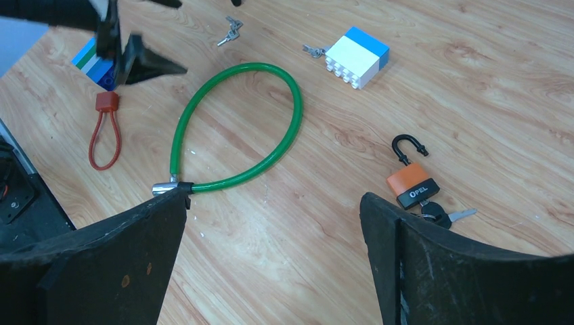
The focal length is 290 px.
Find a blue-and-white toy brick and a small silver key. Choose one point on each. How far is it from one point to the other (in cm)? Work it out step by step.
Blue-and-white toy brick: pixel (357, 55), depth ≈ 38.9 cm
Small silver key: pixel (455, 216), depth ≈ 32.6 cm
Offset in the image plane ≈ 22.5 cm
Depth offset = 38.9 − 32.6 = 6.3 cm
Distance = √(offset in the image plane² + depth offset²) = √(22.5² + 6.3²) = 23.4 cm
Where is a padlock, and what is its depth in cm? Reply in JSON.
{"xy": [413, 186], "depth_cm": 32.9}
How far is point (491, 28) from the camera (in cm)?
38.8
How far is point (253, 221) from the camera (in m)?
0.386
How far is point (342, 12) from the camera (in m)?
0.458
